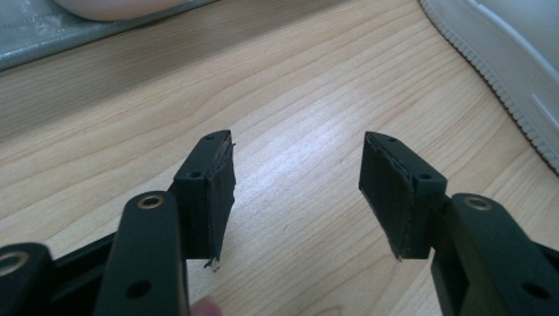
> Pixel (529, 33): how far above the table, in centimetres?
4.0cm
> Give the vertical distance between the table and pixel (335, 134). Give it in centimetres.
0.0cm
